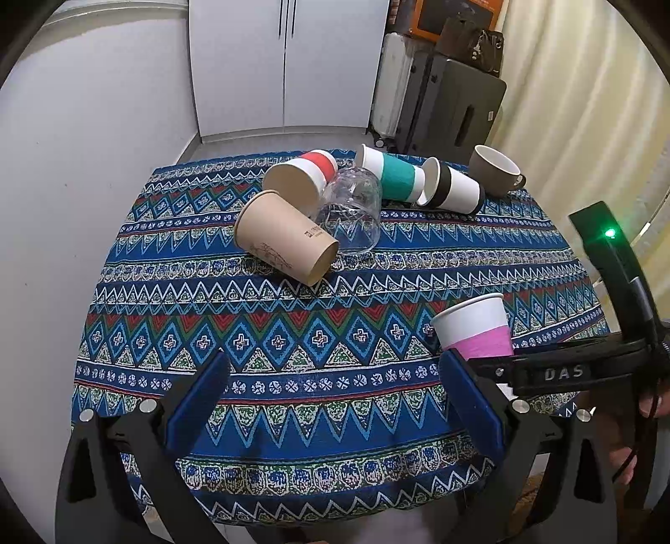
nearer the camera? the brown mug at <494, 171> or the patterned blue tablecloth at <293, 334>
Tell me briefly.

Looks like the patterned blue tablecloth.

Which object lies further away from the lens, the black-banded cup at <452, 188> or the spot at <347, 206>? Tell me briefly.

I'd go with the black-banded cup at <452, 188>.

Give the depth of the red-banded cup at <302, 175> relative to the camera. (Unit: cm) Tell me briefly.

Approximately 26.3 centimetres.

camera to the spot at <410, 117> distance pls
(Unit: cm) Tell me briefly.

That's 101.6 centimetres.

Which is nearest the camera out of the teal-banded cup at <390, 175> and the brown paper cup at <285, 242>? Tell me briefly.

I'd say the brown paper cup.

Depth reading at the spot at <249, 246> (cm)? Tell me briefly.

23.6 centimetres from the camera.

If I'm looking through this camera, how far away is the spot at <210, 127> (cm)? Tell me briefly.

That's 117.2 centimetres.

